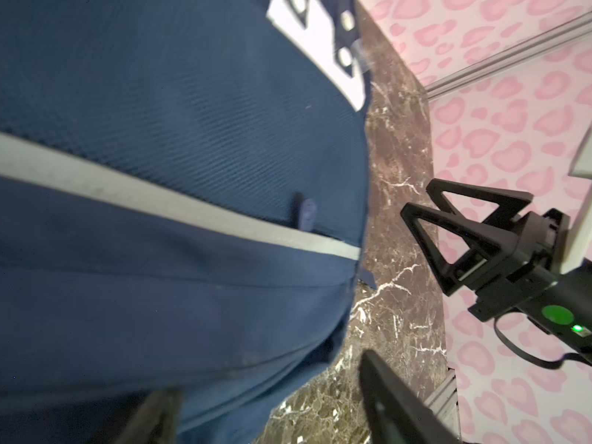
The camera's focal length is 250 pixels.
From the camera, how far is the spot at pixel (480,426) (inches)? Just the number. 26.2
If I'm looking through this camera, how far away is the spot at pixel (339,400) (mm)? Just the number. 321
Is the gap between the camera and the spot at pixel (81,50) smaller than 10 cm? Yes.
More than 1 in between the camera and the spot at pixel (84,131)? Yes.
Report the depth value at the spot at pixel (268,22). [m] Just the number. 0.125
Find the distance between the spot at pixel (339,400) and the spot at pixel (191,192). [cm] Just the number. 33.6
